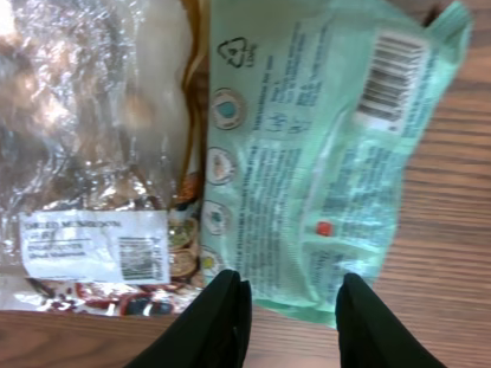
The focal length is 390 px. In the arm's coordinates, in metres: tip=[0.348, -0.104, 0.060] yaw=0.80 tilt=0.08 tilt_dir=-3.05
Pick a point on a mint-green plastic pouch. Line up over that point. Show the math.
Mint-green plastic pouch: at (311, 143)
Where the gripper would land: (292, 219)
Offset right in the image ~ 0.005 m
Offset up in the image ~ 0.026 m
Image right, in the arm's axes = (cos(yaw), sin(yaw)) = (cos(0.80), sin(0.80)) = (0.697, 0.717)
Image up, in the arm's axes = (-sin(yaw), cos(yaw)) = (-0.717, 0.697)
Move = offset right * image right + offset up * image up = 0.005 * (0.697, 0.717) + 0.026 * (-0.717, 0.697) = (-0.015, 0.022) m
Goal = tip + move = (0.348, -0.104) + (-0.015, 0.022) = (0.333, -0.082) m
Length of the move = sqrt((-0.015)**2 + 0.022**2) = 0.027 m
Already lined up (within 0.02 m)? 0.027 >= 0.02, so no
